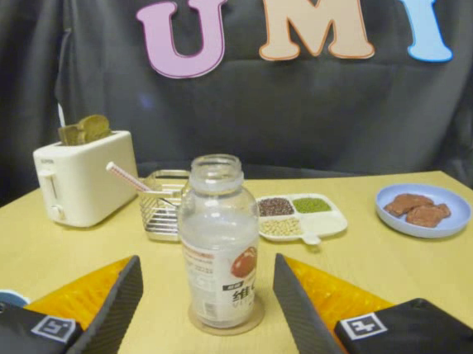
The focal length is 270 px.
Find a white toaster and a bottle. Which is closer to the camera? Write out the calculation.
White toaster: pixel (84, 177), depth ≈ 40.9 cm
Bottle: pixel (220, 243), depth ≈ 16.8 cm
Depths: 16.8 < 40.9
Closer: bottle
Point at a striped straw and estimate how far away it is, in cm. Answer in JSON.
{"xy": [128, 177], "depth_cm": 34.0}
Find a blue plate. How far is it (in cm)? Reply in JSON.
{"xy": [438, 231], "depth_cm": 26.6}
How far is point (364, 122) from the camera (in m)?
0.645
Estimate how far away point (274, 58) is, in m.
0.675
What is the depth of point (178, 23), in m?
0.729
